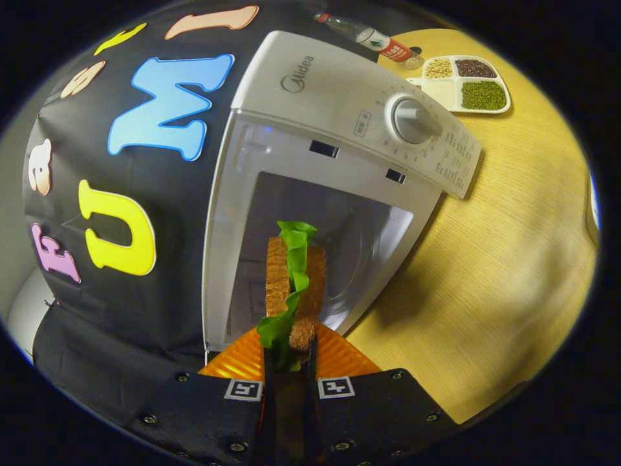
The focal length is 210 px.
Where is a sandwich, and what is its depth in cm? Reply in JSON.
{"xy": [294, 272], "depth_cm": 11.7}
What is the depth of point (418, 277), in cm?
23.1
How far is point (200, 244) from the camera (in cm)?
50.9
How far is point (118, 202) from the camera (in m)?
0.398
